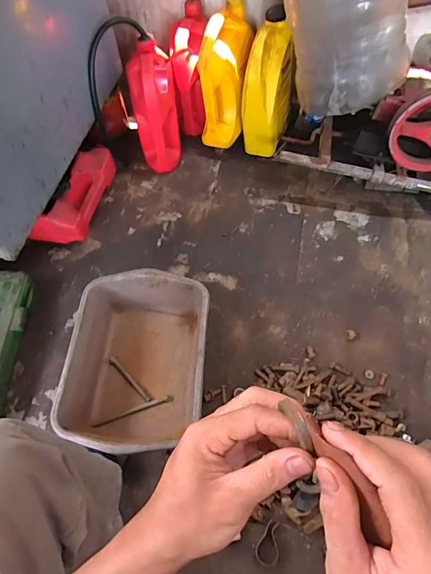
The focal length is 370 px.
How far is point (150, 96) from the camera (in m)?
0.972
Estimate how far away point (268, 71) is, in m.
0.980
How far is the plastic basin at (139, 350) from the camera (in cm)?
77.6
